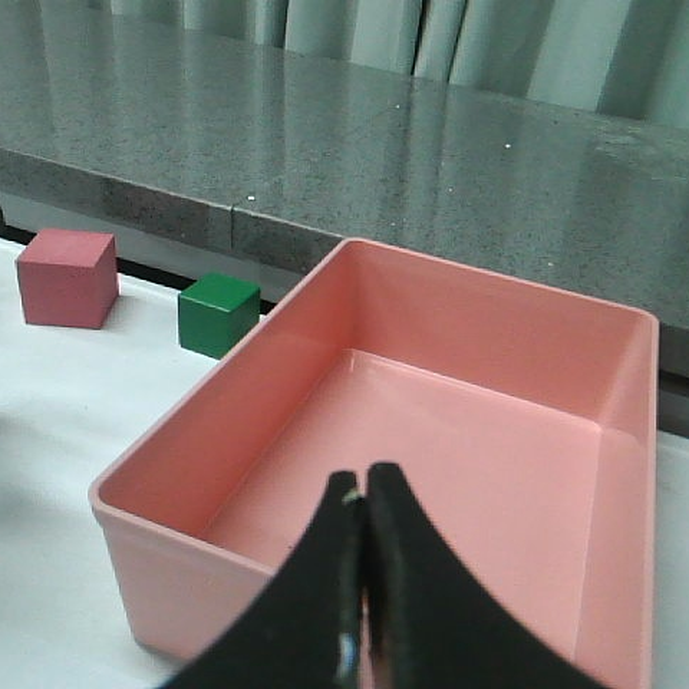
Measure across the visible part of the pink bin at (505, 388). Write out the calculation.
Physical size ≈ 25.6 cm
Edges: (142, 440), (653, 474)
Size in the image = sqrt((653 - 142)^2 + (474 - 440)^2) = 512 px
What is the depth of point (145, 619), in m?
0.34
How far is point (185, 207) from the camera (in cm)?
60.6
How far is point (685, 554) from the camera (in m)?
0.45
